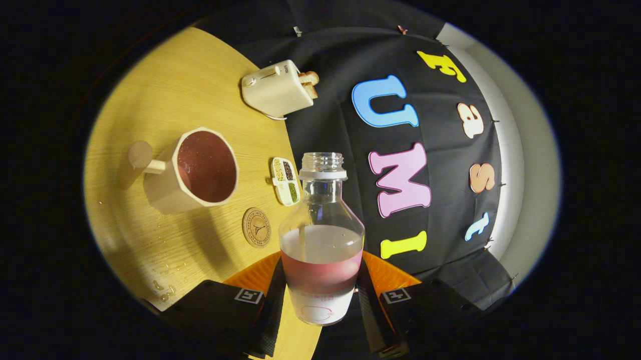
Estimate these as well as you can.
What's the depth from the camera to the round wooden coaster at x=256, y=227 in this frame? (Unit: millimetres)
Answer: Approx. 307 millimetres
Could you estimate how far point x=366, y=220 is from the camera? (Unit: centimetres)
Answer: Approx. 79.1 centimetres
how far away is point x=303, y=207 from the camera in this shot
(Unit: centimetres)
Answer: Approx. 10.6 centimetres
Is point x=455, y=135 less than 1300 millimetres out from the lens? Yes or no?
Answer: Yes
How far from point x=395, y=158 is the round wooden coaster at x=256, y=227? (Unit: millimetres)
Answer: Approx. 669 millimetres
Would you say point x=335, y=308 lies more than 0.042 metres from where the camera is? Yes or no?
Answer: Yes
